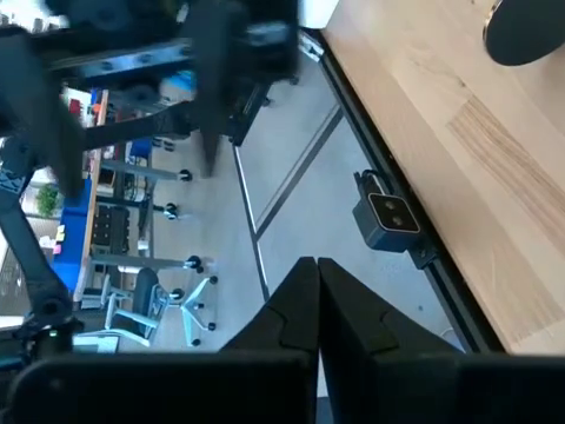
Range to the surface at (46, 212)?
Options: 237.4 cm | 556.0 cm | 363.3 cm | 851.0 cm
363.3 cm
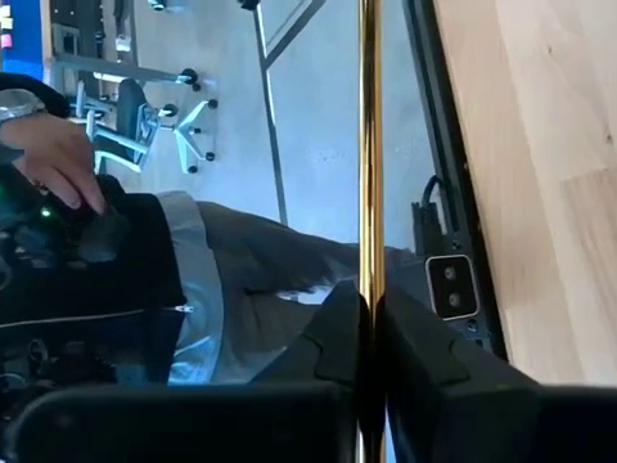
Range to the surface at (154, 323)?
Options: 123.8 cm | 69.2 cm
69.2 cm
